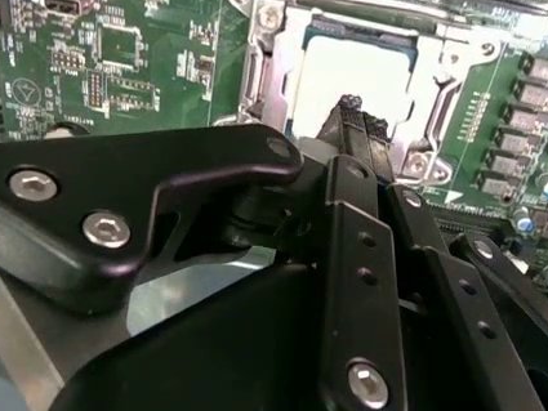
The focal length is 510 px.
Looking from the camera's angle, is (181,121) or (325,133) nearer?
(325,133)

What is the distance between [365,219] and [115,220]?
46 millimetres

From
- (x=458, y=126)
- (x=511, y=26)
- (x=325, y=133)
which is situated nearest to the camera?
(x=325, y=133)

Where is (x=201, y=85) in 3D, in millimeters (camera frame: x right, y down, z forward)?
(-29, -48, 207)

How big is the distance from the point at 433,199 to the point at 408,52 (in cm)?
7.0

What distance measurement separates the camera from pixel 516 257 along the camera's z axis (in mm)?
211

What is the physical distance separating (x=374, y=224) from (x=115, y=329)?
0.049m

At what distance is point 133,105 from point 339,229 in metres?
0.151

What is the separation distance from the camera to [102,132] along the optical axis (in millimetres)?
225

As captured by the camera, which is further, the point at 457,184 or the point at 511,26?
the point at 457,184

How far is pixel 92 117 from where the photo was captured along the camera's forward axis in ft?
0.729

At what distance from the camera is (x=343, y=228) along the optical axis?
9.0cm

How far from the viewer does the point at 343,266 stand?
0.266ft

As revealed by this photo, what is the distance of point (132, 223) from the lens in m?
0.076

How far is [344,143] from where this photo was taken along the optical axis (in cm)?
13.5

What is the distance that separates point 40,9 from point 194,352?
18.1 centimetres

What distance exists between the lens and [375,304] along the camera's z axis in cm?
7.6

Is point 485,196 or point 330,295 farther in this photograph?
point 485,196

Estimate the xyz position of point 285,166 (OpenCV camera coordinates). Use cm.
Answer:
(0.3, -0.8, 10.7)

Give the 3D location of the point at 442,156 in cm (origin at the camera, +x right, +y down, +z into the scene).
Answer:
(7.1, -2.0, 20.9)

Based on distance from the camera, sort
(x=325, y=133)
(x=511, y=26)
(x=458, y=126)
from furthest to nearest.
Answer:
(x=458, y=126) → (x=511, y=26) → (x=325, y=133)

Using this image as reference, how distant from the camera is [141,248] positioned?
0.241ft

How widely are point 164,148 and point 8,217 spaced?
3.2 cm
